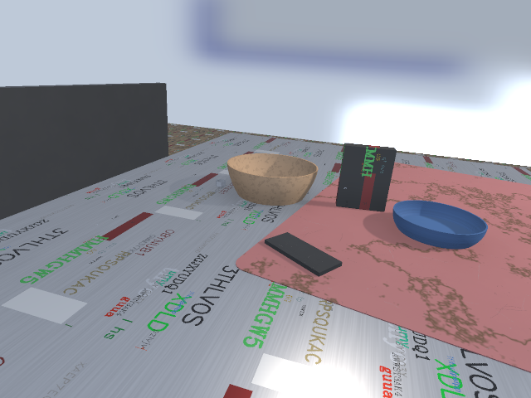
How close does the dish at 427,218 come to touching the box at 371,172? 1.6 centimetres
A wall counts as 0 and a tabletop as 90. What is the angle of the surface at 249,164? 17 deg
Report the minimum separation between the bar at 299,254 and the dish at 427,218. 9.8 centimetres
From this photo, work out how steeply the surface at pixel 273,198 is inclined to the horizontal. 65 deg
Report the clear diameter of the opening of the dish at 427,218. 8.7 centimetres
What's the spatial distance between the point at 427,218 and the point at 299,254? 18.9 centimetres
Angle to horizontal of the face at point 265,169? 68 deg
